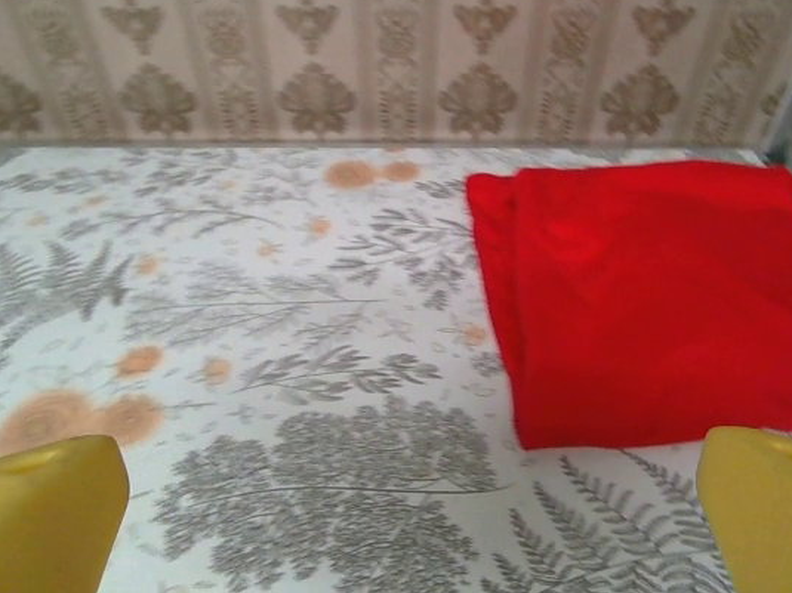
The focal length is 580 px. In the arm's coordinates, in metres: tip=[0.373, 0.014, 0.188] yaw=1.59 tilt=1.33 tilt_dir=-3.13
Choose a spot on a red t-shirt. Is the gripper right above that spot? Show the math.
Red t-shirt: pixel (668, 314)
Where the gripper would land: below the image
Offset right in the image ≈ 0.140 m
Offset up in the image ≈ 0.162 m
Image right, in the arm's axes = (cos(yaw), sin(yaw)) = (cos(1.59), sin(1.59)) = (-0.019, 1.000)
Image up, in the arm's axes = (-sin(yaw), cos(yaw)) = (-1.000, -0.019)
Move = offset right × image right + offset up × image up = 0.140 × (-0.019, 1.000) + 0.162 × (-1.000, -0.019) = (-0.165, 0.137) m
Target = tip + move = (0.373, 0.014) + (-0.165, 0.137) = (0.208, 0.151) m
Length of the move = √((-0.165)² + 0.137²) = 0.214 m
Lined up (within 0.02 m)? 0.214 ≥ 0.02, so no
